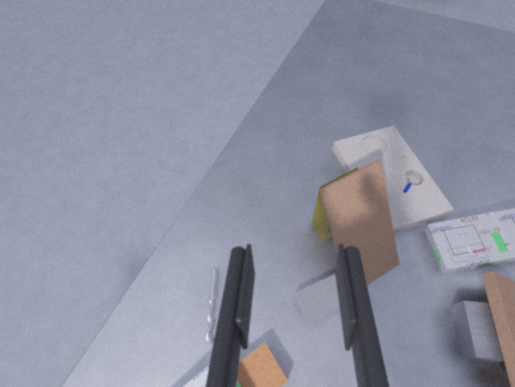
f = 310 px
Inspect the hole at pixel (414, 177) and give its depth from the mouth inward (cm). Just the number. 1.5
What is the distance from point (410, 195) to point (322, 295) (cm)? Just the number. 19.8
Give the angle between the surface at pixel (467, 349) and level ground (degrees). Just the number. 90
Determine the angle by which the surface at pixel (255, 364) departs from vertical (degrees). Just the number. 90
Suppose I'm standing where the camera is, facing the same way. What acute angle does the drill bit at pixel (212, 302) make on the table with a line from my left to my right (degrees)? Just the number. 90
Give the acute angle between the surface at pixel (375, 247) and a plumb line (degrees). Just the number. 36
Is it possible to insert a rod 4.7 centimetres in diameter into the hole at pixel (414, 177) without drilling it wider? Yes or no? no
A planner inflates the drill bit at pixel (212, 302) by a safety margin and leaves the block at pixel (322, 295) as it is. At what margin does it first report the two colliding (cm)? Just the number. 10.0
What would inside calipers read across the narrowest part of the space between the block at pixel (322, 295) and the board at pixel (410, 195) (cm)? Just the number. 9.2
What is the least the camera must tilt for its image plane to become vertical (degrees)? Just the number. 60
